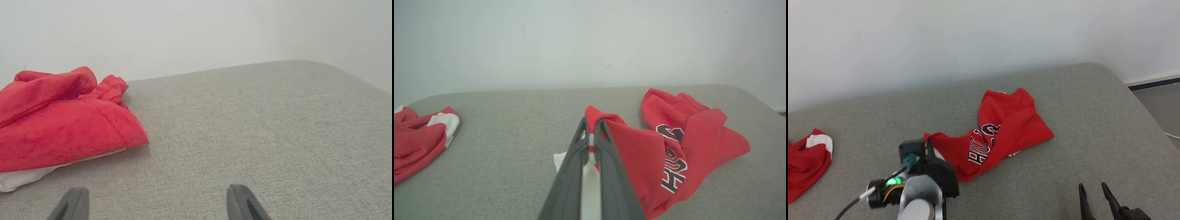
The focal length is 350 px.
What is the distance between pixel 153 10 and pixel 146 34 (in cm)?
4.2

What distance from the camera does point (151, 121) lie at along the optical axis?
35.8 cm

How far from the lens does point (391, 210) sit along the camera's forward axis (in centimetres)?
23.8

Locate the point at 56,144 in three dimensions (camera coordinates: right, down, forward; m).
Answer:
(-0.106, 0.025, 0.256)

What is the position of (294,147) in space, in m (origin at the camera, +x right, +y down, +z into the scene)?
(0.086, 0.033, 0.307)

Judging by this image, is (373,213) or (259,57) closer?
(373,213)

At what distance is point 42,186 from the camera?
0.26 metres

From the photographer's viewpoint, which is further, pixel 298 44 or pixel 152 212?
pixel 298 44

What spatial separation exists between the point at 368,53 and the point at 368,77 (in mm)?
53

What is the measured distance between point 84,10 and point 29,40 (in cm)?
11.3

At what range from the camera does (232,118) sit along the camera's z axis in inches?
14.25

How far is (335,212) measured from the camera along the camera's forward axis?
236 millimetres

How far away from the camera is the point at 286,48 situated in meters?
0.74

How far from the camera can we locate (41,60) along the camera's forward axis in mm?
648

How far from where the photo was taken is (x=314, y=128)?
341 millimetres

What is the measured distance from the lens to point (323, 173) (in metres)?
0.27

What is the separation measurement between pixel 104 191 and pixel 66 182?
0.117 feet

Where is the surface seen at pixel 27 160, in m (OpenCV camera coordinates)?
(-0.125, 0.036, 0.245)

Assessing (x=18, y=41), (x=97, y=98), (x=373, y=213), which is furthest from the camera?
(x=18, y=41)

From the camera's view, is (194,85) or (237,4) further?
(237,4)

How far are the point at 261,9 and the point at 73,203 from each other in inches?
26.24

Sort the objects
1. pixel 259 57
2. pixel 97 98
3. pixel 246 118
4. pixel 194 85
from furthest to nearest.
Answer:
pixel 259 57, pixel 194 85, pixel 246 118, pixel 97 98

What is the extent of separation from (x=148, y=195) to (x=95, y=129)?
67mm
